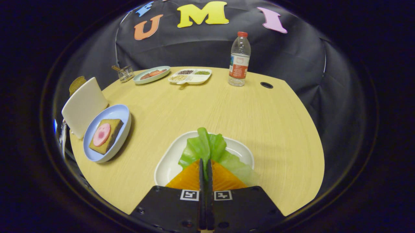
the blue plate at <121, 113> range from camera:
23.4 centimeters
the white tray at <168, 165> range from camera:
14.7 centimeters
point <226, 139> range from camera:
17.9 centimeters
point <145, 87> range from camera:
38.7 centimeters
